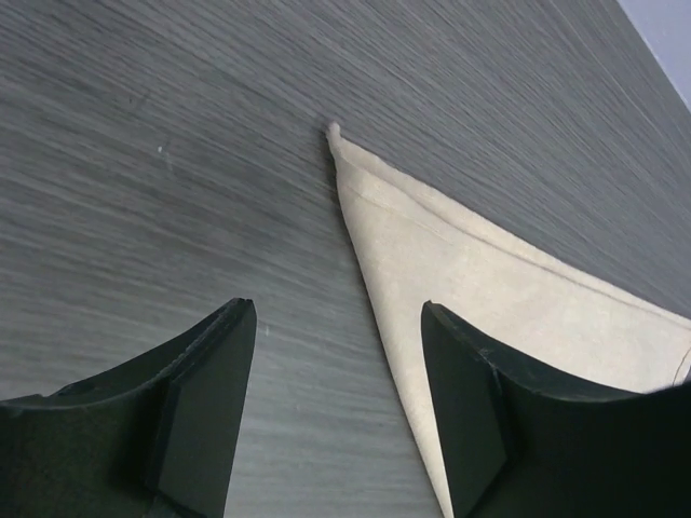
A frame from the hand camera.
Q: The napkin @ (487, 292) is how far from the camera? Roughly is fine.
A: 26 cm
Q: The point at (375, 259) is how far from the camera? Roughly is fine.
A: 21 cm
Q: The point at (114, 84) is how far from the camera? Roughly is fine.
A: 15 cm
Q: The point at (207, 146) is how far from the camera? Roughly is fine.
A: 17 cm
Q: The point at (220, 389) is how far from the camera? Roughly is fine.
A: 11 cm
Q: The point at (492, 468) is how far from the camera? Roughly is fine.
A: 8 cm
